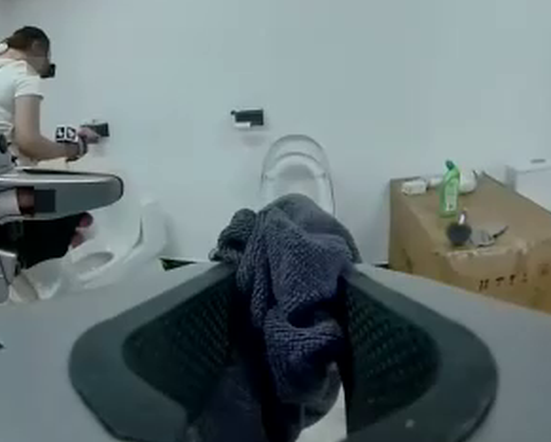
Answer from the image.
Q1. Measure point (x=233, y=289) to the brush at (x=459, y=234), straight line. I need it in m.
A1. about 0.9 m

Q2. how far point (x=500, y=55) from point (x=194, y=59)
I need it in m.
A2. about 1.8 m

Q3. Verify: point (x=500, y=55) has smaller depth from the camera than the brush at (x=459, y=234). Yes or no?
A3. no

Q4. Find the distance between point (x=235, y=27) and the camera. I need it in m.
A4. about 1.3 m

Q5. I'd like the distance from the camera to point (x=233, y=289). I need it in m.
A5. about 0.1 m

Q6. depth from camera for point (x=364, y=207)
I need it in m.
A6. about 1.7 m

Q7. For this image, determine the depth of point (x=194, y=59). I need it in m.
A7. about 1.5 m

